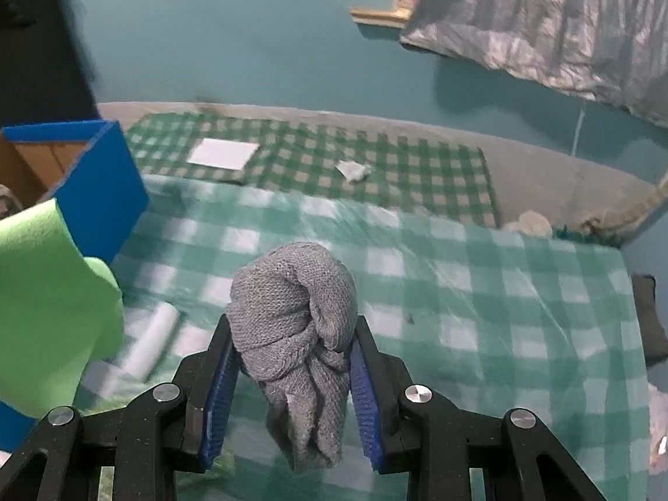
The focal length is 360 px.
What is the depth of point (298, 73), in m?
0.946
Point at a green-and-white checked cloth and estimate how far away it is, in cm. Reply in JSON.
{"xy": [422, 176], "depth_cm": 88.8}
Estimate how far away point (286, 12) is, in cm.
80.8
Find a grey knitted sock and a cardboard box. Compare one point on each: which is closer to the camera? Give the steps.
Grey knitted sock: pixel (293, 302), depth ~ 10.1 cm
Cardboard box: pixel (80, 165), depth ~ 26.1 cm
Compare the depths: 10.1 < 26.1
Answer: grey knitted sock
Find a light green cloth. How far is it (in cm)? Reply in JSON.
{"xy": [51, 315], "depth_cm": 13.0}
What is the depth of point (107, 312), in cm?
15.9
